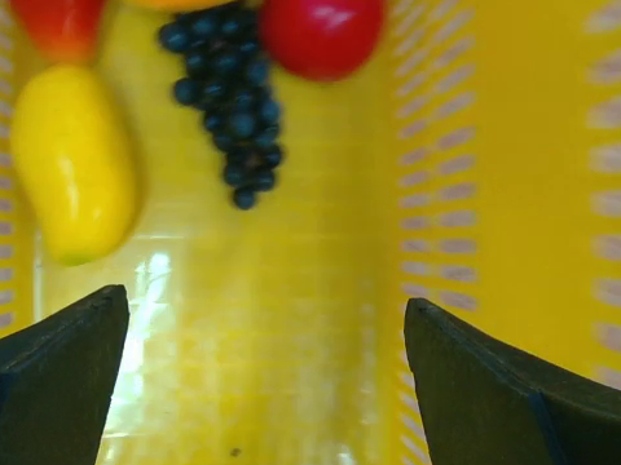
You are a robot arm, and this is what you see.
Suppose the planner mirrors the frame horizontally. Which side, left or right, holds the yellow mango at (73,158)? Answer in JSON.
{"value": "right"}
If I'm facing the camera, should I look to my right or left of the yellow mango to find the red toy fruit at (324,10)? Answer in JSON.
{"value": "left"}
